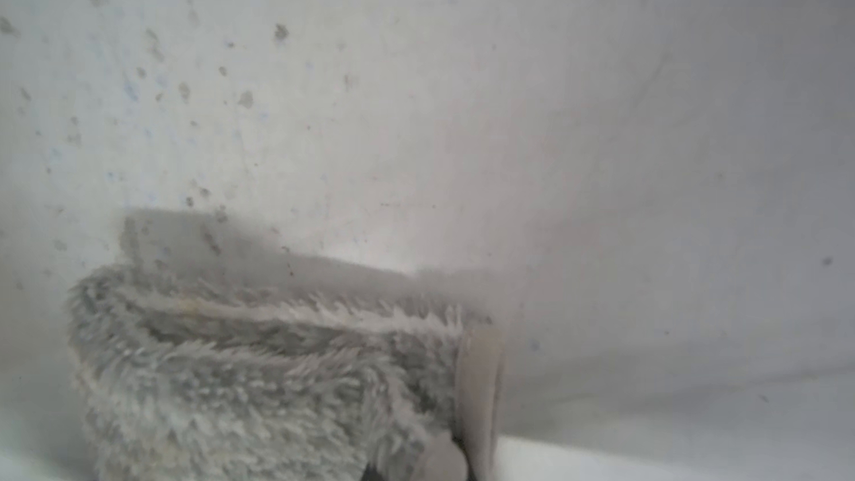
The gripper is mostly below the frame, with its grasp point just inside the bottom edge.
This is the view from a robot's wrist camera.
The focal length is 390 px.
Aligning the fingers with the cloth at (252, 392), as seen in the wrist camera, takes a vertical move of 1.6 cm up.
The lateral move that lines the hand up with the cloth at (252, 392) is 4.1 cm to the left.
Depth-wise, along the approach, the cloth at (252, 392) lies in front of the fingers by 0.5 cm.
